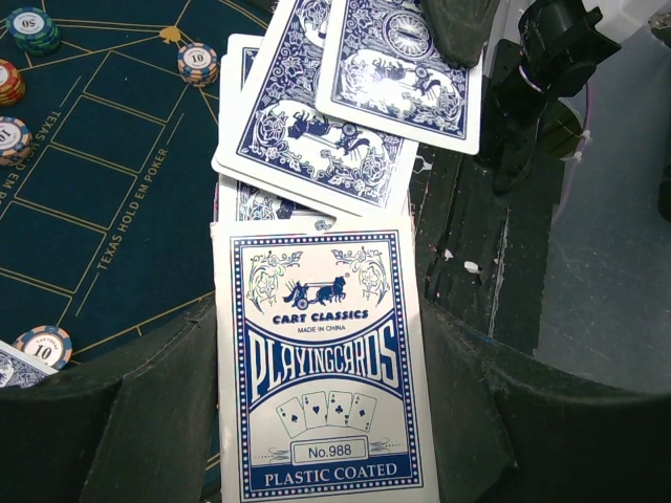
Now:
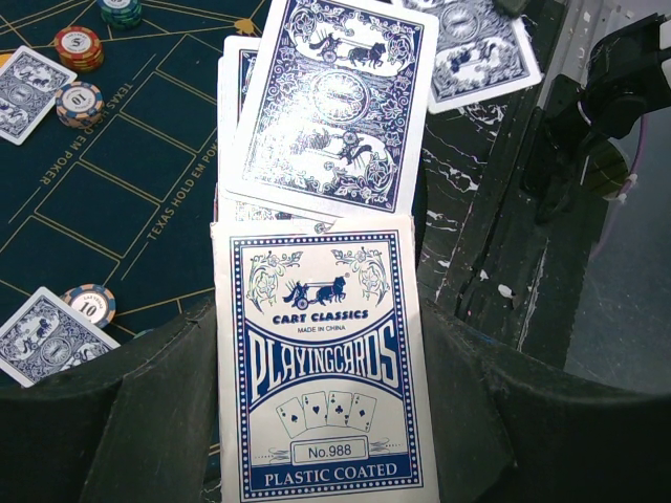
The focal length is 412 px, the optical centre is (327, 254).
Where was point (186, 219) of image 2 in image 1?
[135, 244]
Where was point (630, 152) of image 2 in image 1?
[580, 108]
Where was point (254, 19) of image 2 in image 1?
[179, 26]
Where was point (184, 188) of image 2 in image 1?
[128, 211]
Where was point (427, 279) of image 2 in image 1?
hidden
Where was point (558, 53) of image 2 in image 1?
[497, 18]
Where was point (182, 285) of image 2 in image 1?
[141, 312]
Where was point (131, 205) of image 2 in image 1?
[76, 238]
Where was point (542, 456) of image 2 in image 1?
on the gripper
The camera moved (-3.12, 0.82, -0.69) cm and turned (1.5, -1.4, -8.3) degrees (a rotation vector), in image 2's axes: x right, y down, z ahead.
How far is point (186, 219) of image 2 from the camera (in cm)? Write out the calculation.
Match in image 1: (135, 244)
Lens distortion: small
With the camera's turn undone = (135, 244) rotated by (-1.5, 1.4, 8.3) degrees = (150, 228)
Shift in x = 150 - 186 = -36 px
Pixels from centre = 150 - 327 = -177 px
Depth = (focal length * move right - pixels from centre * move ahead) / shift = (412 * (-3.12) - (-177) * (-0.69)) / (-36) = (-1285.44 - 122.13) / (-36) = -1407.57 / (-36) = 39.1 cm
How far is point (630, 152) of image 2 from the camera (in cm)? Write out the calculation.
Match in image 1: (580, 108)
Lens distortion: small
With the camera's turn undone = (580, 108) rotated by (-1.5, 1.4, 8.3) degrees = (610, 157)
Shift in x = 610 - 630 = -20 px
Pixels from centre = 610 - 327 = 283 px
Depth = (focal length * move right - pixels from centre * move ahead) / shift = (412 * (-3.12) - 283 * (-0.69)) / (-20) = (-1285.44 - (-195.27)) / (-20) = -1090.17 / (-20) = 54.5 cm
